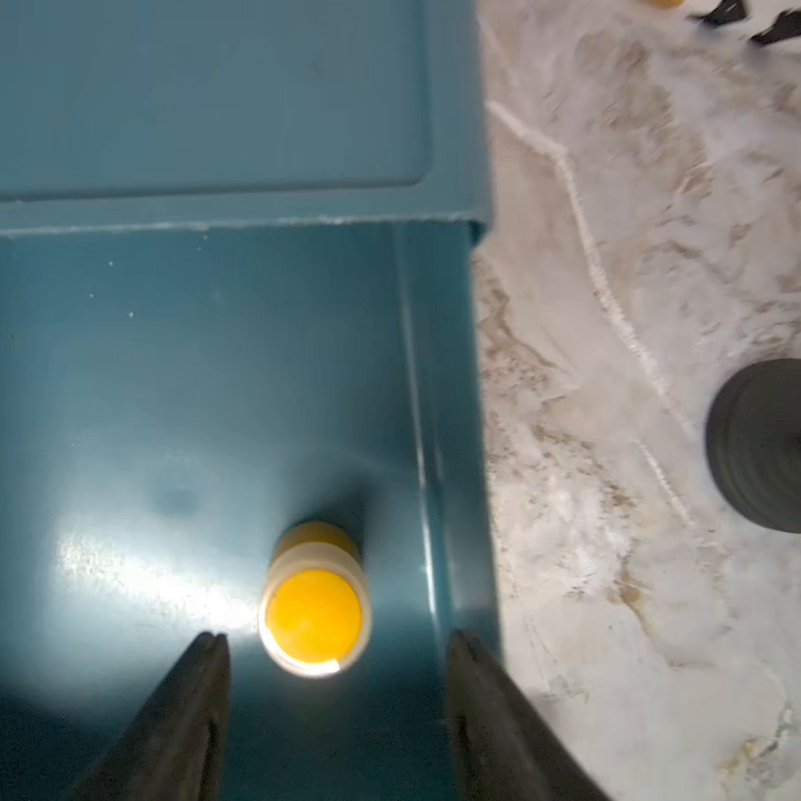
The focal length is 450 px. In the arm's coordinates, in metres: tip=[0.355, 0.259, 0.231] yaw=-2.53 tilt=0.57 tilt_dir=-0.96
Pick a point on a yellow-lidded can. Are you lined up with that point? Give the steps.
Yellow-lidded can: pixel (314, 607)
Spot straight below the gripper: (341, 599)
Offset right in the picture ≈ -0.008 m
Offset up in the picture ≈ -0.002 m
Picture right, in the arm's axes = (cos(yaw), sin(yaw)) = (cos(-2.53), sin(-2.53)) = (-0.819, -0.574)
Picture up, in the arm's axes = (-sin(yaw), cos(yaw)) = (0.574, -0.819)
Move = offset right × picture right + offset up × picture up = -0.008 × (-0.819, -0.574) + (-0.002) × (0.574, -0.819) = (0.005, 0.006) m
Goal = tip + move = (0.355, 0.259) + (0.005, 0.006) = (0.360, 0.265) m
Distance to move = √(0.005² + 0.006²) = 0.008 m
Lined up (within 0.02 m)? 0.008 < 0.02, so yes
